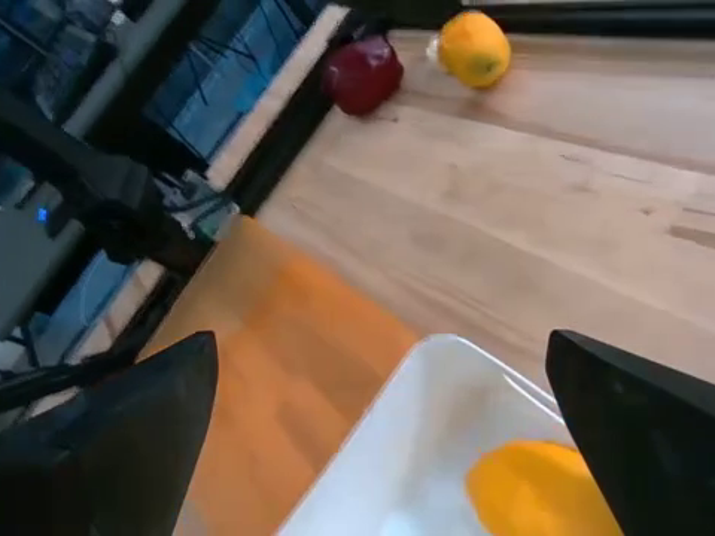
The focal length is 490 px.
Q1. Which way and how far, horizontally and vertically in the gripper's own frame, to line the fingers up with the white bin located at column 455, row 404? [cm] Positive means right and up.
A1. [5.0, -11.7]

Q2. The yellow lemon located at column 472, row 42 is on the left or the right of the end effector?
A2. right

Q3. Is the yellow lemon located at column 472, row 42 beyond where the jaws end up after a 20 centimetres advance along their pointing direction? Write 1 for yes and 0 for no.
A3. 1

